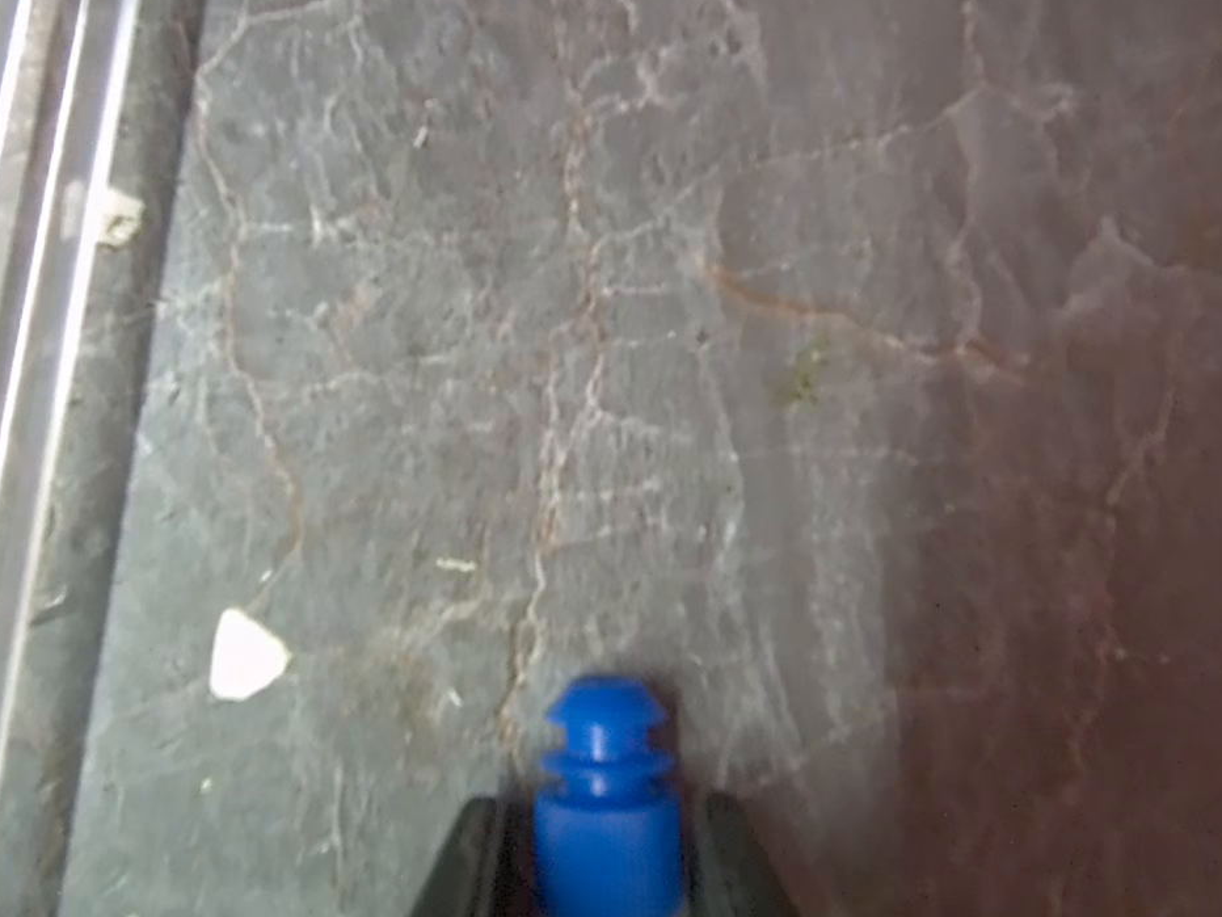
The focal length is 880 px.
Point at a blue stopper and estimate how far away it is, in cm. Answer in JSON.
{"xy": [605, 816], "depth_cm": 8.8}
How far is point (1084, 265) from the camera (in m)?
0.114
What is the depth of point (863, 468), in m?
0.108
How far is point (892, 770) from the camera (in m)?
0.105
